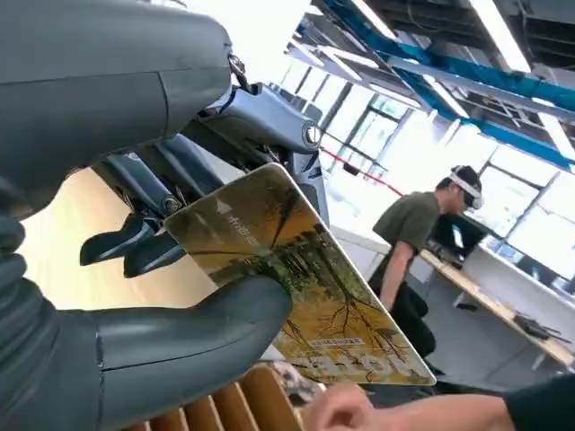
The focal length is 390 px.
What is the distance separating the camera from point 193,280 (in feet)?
2.398

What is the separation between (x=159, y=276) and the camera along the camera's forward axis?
68.3 centimetres

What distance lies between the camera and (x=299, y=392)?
572 millimetres

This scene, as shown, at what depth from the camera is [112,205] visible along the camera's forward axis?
2.802 feet

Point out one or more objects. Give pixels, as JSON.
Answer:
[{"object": "card", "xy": [301, 287]}]
